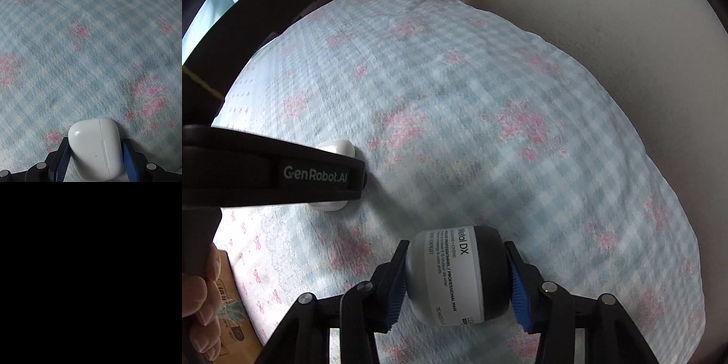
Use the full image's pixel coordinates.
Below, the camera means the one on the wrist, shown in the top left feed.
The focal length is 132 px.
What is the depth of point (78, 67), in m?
0.116
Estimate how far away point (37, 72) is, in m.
0.114
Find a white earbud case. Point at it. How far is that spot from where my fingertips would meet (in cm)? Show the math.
Where the fingertips would meet: pixel (96, 143), depth ≈ 13.1 cm
White earbud case: pixel (96, 148), depth ≈ 10.4 cm
Ahead = object depth - fingertip depth = 10.4 - 13.1 = -2.7 cm
Right of the fingertips ≈ -0.1 cm
Down from the fingertips ≈ -0.2 cm
Straight-line distance = √(ahead² + right² + down²) = √((-2.7)² + (-0.1)² + (-0.2)²) = 2.7 cm
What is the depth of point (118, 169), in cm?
10.5
